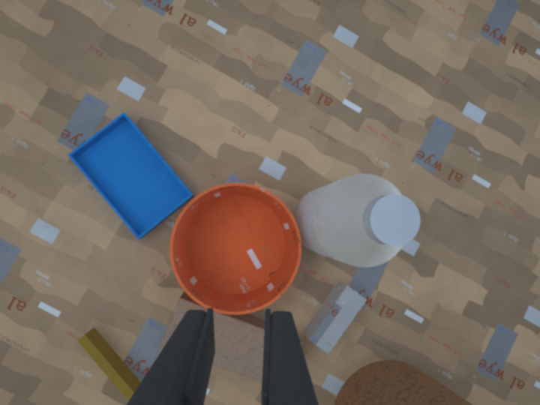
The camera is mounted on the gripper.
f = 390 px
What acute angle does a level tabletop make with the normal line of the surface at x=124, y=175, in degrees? Approx. 90°
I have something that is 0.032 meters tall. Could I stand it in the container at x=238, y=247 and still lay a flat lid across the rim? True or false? True
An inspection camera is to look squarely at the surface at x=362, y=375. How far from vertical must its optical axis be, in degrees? Approx. 86°
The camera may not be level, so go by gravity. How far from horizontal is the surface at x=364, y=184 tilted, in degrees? Approx. 59°
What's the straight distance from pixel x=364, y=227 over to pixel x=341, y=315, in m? Approx. 0.154 meters
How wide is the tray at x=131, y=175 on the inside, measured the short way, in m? Approx. 0.060 meters
